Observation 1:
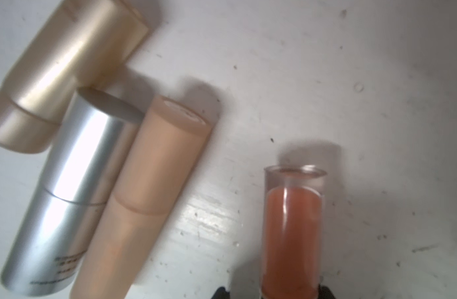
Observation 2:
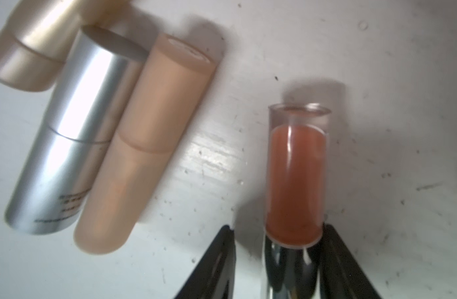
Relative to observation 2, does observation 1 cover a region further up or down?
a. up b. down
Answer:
a
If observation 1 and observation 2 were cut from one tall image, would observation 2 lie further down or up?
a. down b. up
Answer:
a
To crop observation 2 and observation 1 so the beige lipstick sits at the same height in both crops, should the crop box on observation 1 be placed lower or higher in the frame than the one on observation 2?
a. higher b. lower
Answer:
b
